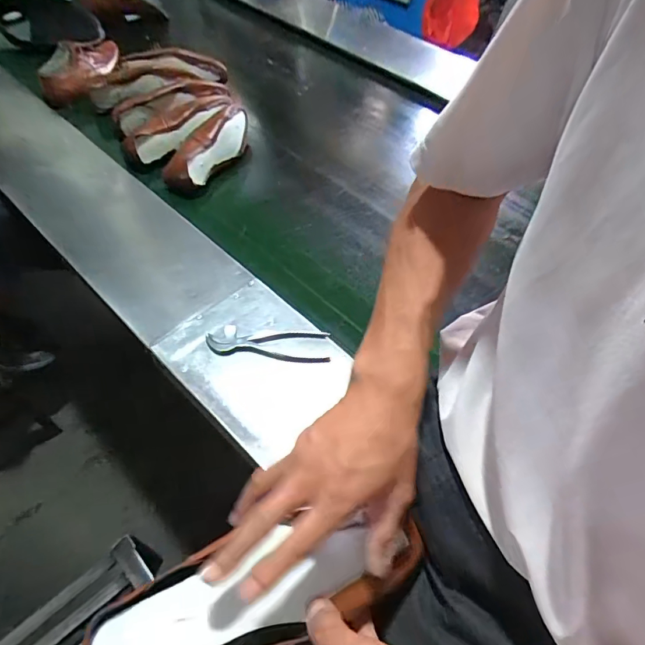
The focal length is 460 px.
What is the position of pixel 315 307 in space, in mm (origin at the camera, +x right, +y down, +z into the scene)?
(-13, -24, 811)

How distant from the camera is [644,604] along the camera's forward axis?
269 millimetres

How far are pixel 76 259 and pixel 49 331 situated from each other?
0.509 metres

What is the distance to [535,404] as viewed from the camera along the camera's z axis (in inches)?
11.58

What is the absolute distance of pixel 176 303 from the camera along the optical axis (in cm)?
77.6

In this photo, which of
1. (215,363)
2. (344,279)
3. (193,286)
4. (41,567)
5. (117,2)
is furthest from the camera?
(117,2)

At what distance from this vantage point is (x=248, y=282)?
81.0cm

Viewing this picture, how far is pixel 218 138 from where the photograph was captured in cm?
102.6

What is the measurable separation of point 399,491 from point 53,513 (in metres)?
1.236

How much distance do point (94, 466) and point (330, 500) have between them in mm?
1221

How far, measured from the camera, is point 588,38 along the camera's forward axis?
255mm

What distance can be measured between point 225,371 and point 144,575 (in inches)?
21.31

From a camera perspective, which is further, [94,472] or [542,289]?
[94,472]

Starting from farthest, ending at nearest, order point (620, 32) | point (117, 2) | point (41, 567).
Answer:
1. point (117, 2)
2. point (41, 567)
3. point (620, 32)

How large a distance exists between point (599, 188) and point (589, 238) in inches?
0.99

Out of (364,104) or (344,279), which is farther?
(364,104)

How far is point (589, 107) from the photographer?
0.788ft

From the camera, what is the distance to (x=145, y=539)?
113.7 centimetres

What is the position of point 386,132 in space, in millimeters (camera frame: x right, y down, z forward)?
(185, -552, 1412)

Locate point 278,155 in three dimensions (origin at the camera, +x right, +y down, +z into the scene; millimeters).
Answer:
(-106, -396, 1139)

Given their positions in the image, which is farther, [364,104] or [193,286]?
[364,104]

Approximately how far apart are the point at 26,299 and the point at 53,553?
68.0cm

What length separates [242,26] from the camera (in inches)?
62.33
